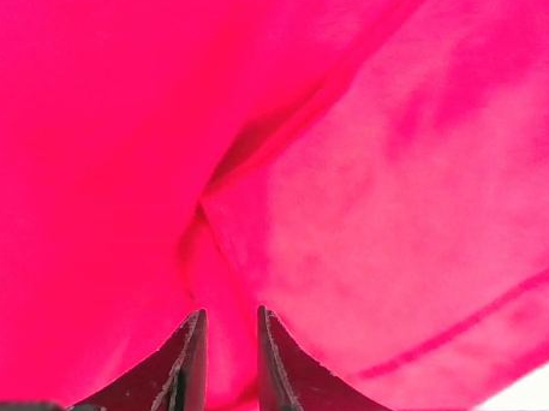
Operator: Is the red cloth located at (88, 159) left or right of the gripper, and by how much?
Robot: 4.5 cm left, approximately.
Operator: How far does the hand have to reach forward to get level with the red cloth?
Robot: Approx. 4.0 cm.
